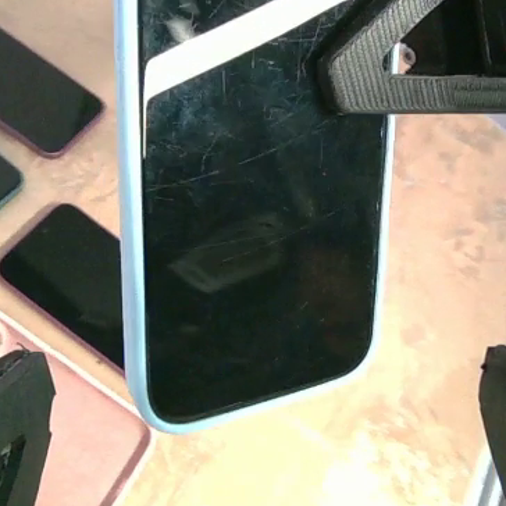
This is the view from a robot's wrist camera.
Prompt: side-to-side offset of the light blue phone case at <127, 129> from fingertips
(in cm) A rough figure will do. Leave out the unit. Positive means right.
Response: -3

Prompt: Work out how far left or right the pink case at <99, 448> is from the claw. (in cm) A rough figure will do. Leave out the unit. Count right as positive.
Response: -10

Prompt: In the direction the gripper is pointing, how far off is the pink case at <99, 448>? (in cm) A rough figure will do. Leave out the unit.
Response: 15

Prompt: Going 8 cm along the direction the fingers point: short of the light blue phone case at <127, 129> still? Reply YES or NO.
Response: NO

Prompt: Which direction, up or down in its own view, must the hand go to point right at the pink case at <99, 448>?
Response: down

